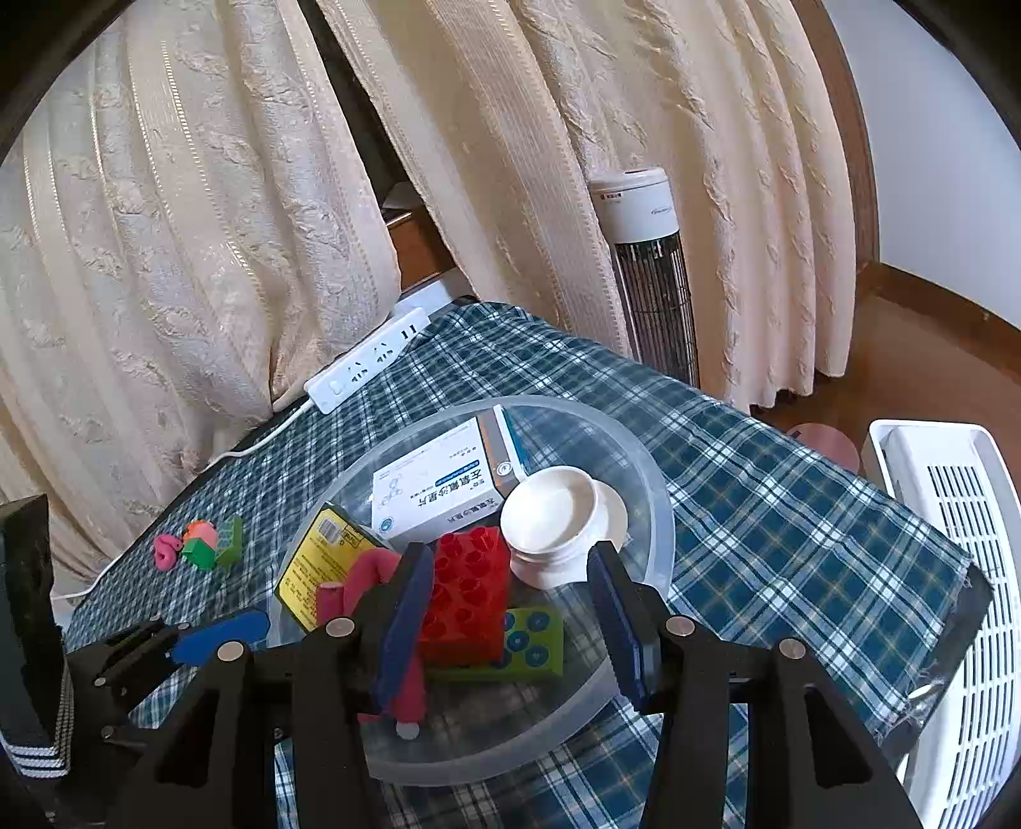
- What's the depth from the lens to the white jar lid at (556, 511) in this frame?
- Roughly 19.3 centimetres from the viewpoint.
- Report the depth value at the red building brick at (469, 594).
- Maybe 14.7 centimetres.
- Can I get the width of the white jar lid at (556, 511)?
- Something like 5.9 centimetres.
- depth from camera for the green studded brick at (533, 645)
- Looks like 14.4 centimetres.
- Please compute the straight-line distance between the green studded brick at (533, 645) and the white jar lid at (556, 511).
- Around 7.0 centimetres.
